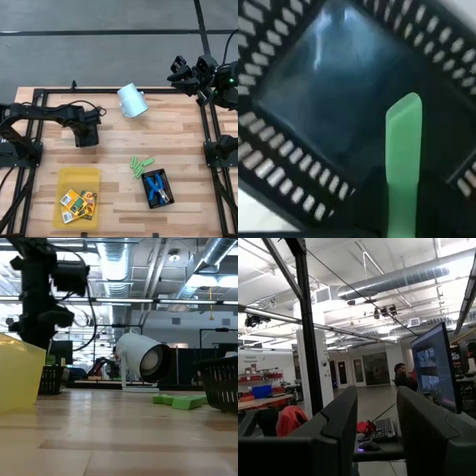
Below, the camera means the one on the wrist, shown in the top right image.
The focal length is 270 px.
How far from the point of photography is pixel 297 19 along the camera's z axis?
15.2 centimetres

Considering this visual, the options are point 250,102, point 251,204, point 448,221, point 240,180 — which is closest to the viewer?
point 448,221

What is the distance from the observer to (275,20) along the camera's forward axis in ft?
0.453

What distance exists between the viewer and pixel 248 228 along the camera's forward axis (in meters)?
0.186

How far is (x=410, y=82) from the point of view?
0.518 feet

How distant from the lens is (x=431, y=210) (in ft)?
0.242

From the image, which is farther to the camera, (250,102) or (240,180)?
(250,102)

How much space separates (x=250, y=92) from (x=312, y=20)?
0.181ft

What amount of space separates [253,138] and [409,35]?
0.327 feet

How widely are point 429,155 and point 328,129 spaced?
0.066 metres

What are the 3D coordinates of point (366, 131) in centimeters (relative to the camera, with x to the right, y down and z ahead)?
(0.6, 0.8, 16.5)

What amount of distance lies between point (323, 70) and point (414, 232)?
10.7 centimetres

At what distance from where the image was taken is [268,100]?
168 mm

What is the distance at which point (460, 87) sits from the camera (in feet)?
0.501

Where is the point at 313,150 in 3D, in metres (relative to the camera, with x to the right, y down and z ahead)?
(-0.027, 0.020, 0.168)

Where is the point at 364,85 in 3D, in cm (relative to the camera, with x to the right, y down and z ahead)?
(0.5, -2.0, 16.1)

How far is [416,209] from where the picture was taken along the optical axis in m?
0.088

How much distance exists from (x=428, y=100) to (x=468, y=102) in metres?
0.024

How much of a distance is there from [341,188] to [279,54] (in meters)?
0.087

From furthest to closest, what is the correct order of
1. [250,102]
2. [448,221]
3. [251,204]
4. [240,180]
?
[251,204], [250,102], [240,180], [448,221]

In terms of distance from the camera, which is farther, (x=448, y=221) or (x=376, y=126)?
(x=376, y=126)

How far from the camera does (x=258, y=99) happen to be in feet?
0.541

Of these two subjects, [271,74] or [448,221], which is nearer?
[448,221]
